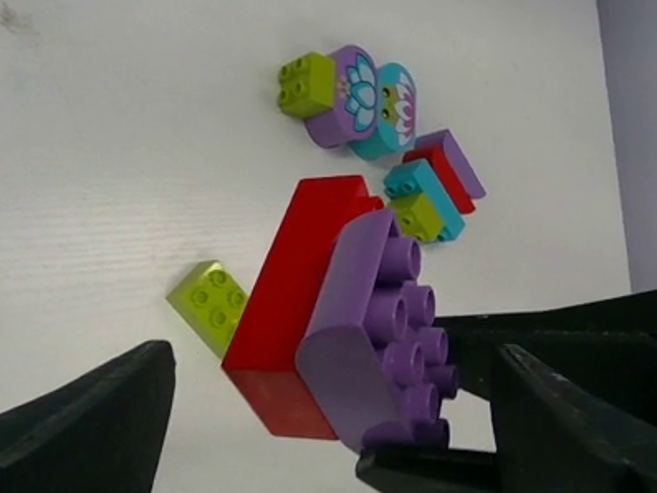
If the wrist rolled 180 degrees so the camera is upside down, would the lime green brick at pixel (209, 296) show up to the right or left of the purple brick at pixel (369, 359)? right
If the camera swivels sideways, in which direction, left or right, does the lime green brick at pixel (209, 296) get centred before it is lost? left
Shifting my gaze from the purple brick at pixel (369, 359) to the red lego at pixel (260, 359) in this shot, do my eyes move left or right? left
Suppose we store range-from-camera for the lime green brick at pixel (209, 296) and the purple brick at pixel (369, 359). Which gets the minimum of the two ranges, the purple brick at pixel (369, 359) or the lime green brick at pixel (209, 296)? the purple brick
Of the purple brick at pixel (369, 359) and the lime green brick at pixel (209, 296), is the purple brick at pixel (369, 359) the one that isn't nearer the camera? no
